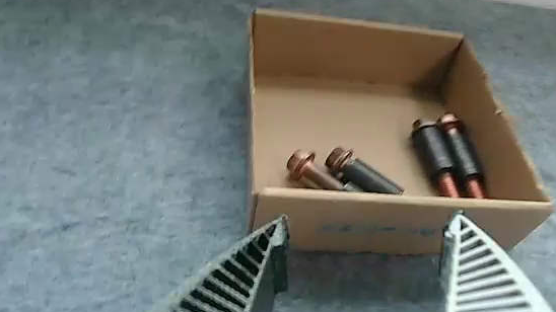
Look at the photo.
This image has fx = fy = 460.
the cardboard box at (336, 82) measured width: 0.160 metres
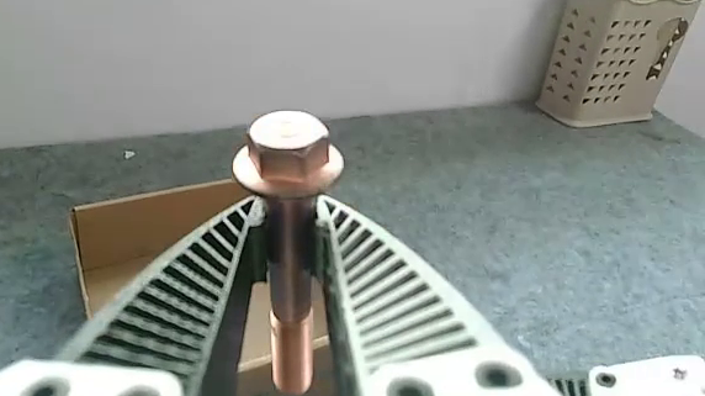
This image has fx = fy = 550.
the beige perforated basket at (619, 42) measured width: 0.138 metres
